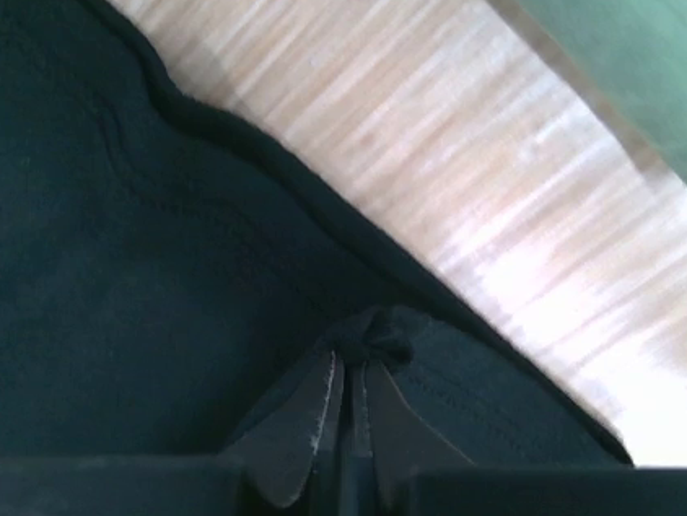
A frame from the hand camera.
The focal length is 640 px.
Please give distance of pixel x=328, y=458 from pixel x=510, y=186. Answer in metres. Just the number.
0.103
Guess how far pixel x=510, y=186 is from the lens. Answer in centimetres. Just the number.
16.5
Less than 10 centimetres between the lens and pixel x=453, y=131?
nope
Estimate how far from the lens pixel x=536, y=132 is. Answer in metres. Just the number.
0.159
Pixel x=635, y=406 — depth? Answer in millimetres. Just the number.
191
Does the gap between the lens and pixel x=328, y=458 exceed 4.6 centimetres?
yep
